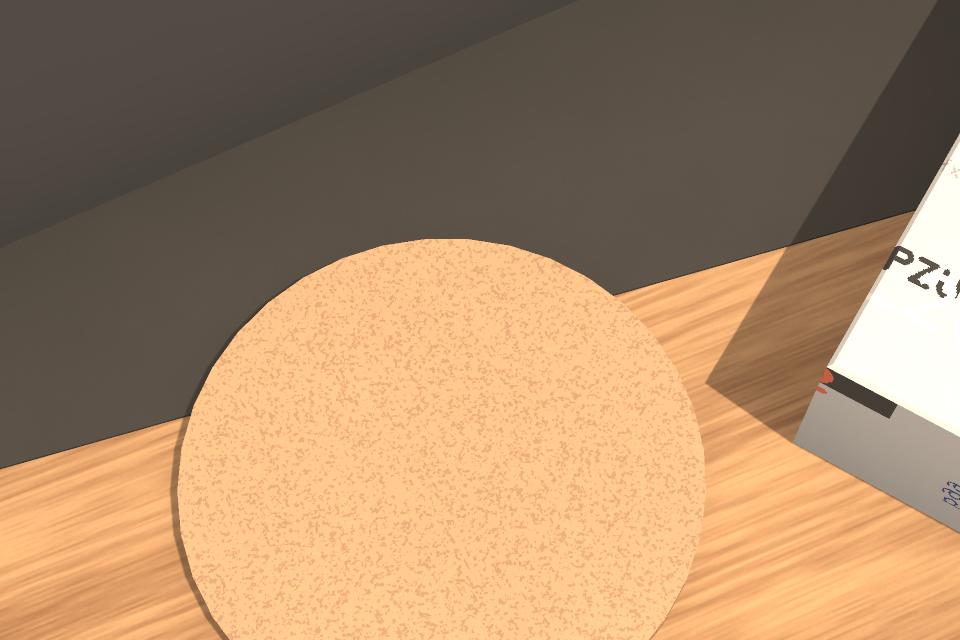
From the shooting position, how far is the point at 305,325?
319 mm

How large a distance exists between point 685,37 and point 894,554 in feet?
0.415

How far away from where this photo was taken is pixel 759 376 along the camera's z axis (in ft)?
1.043

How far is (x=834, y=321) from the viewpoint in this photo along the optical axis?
323 mm

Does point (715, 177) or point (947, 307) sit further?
point (715, 177)

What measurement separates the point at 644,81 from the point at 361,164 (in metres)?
0.066

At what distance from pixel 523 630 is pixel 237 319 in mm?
90

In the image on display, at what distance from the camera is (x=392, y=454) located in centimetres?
30.7

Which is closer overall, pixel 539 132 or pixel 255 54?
pixel 255 54

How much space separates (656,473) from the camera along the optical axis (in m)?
0.304

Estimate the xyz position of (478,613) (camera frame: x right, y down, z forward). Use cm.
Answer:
(0.0, 5.5, 29.3)

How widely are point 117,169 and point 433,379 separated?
0.082 meters

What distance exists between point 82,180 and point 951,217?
0.578 feet

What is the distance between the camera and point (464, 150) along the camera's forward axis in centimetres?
34.2

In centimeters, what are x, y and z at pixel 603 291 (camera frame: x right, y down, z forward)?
(2.6, -0.6, 32.2)

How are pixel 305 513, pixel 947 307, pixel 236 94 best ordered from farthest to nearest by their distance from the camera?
pixel 236 94 > pixel 305 513 > pixel 947 307

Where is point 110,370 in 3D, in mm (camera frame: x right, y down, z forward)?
(-76, 10, 320)

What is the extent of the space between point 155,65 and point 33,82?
0.025m

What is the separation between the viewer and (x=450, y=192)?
0.337m

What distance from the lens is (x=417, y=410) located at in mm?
311

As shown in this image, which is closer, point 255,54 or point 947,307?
point 947,307

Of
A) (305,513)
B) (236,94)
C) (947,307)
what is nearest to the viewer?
(947,307)

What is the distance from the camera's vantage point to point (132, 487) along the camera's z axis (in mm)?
310
